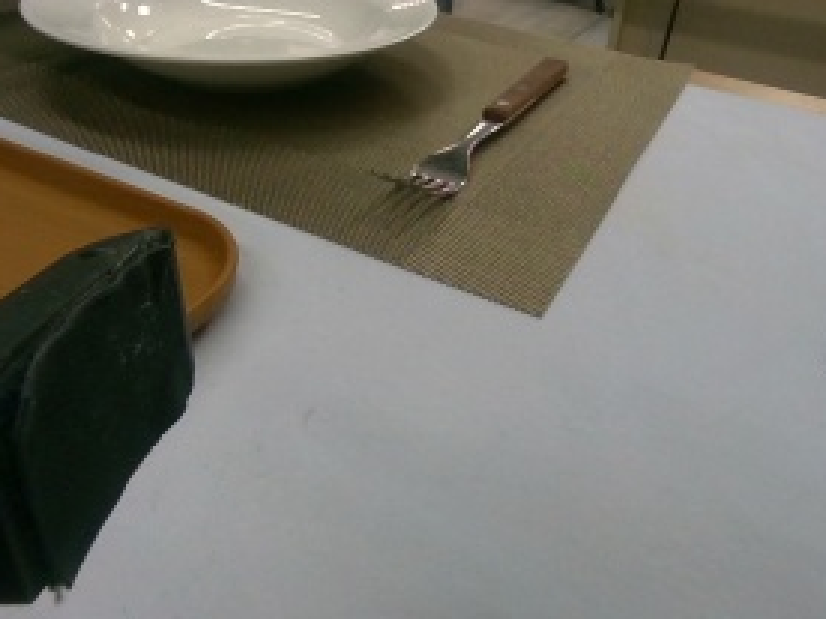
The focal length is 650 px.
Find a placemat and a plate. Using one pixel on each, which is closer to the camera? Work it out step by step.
Placemat: pixel (279, 151), depth ≈ 29.0 cm
Plate: pixel (246, 19), depth ≈ 40.8 cm
Compare the depths: 29.0 < 40.8
Closer: placemat
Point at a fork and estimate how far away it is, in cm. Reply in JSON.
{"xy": [438, 174], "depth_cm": 28.4}
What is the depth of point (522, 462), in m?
0.165
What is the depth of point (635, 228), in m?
0.262
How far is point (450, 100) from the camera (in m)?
0.354
